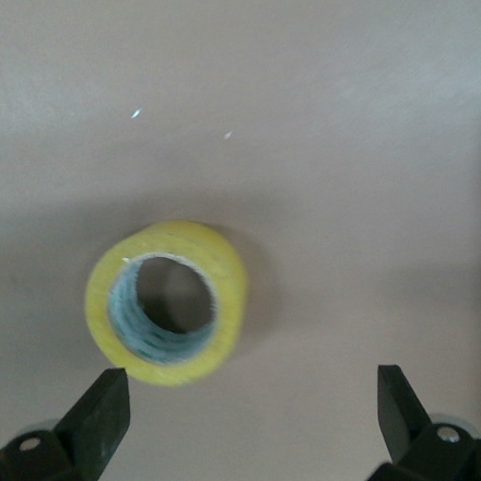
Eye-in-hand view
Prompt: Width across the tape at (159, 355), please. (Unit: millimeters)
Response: That'd be about 115 millimeters.

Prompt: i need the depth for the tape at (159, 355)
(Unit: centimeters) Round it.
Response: The depth is 30 centimeters.

